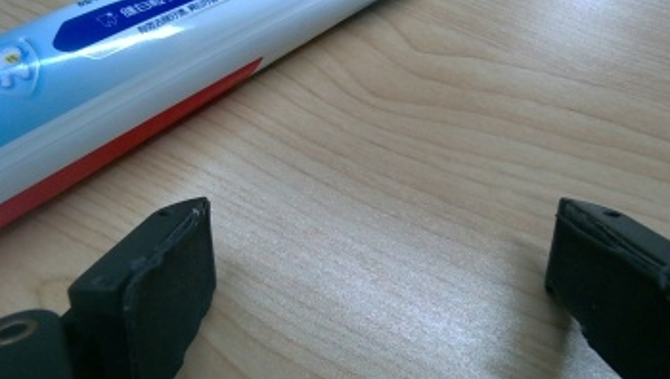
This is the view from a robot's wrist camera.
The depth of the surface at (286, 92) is 13.3 cm.
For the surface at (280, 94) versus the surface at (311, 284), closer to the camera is the surface at (311, 284).
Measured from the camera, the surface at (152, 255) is 6.5 cm away.
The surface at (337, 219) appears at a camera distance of 11.1 cm.
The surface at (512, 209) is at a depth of 11.1 cm.
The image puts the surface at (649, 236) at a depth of 6.8 cm.
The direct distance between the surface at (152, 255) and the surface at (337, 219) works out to 5.5 cm.
